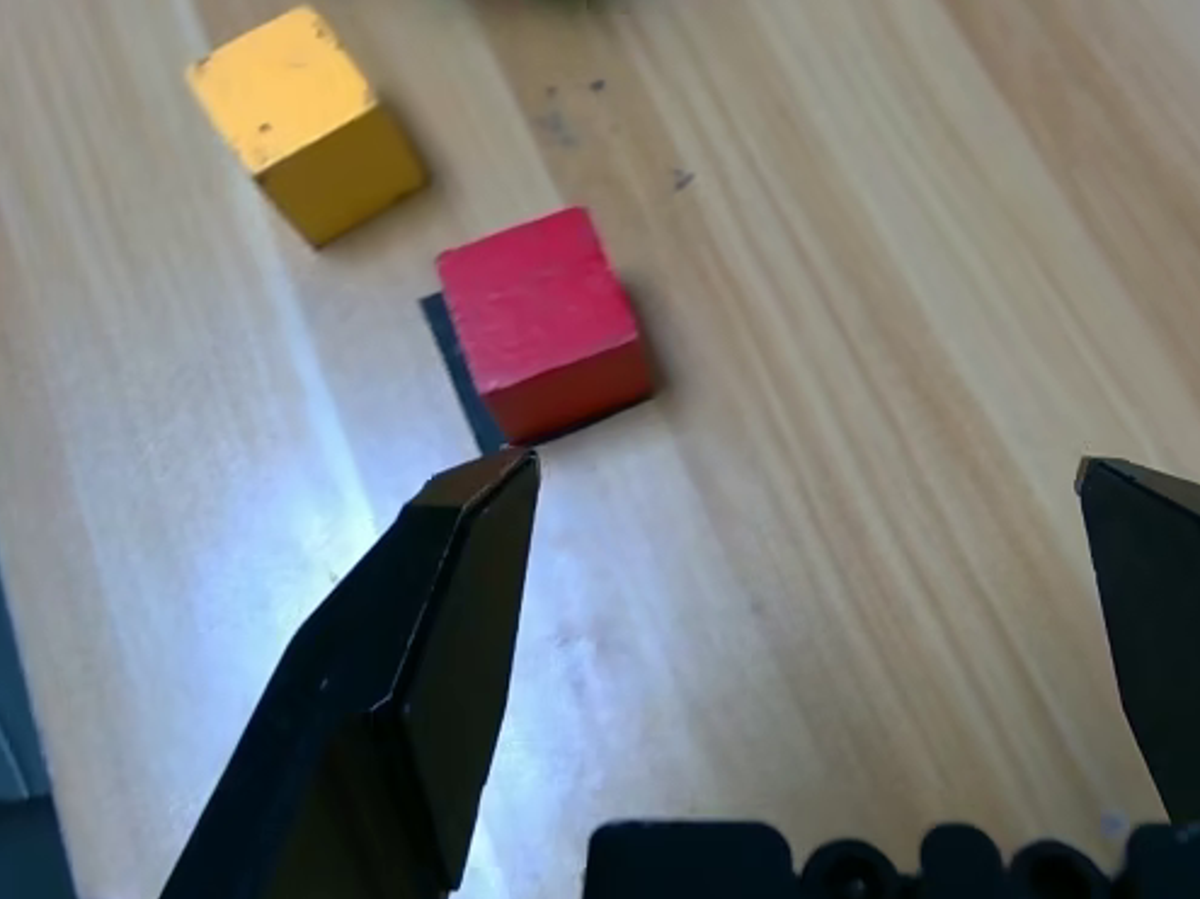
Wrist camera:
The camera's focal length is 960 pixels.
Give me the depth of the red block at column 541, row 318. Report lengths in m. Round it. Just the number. 0.23
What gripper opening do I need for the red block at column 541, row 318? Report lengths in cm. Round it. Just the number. 4
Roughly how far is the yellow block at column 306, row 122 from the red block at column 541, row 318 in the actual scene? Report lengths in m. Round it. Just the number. 0.08
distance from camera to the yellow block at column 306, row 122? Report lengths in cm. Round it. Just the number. 24
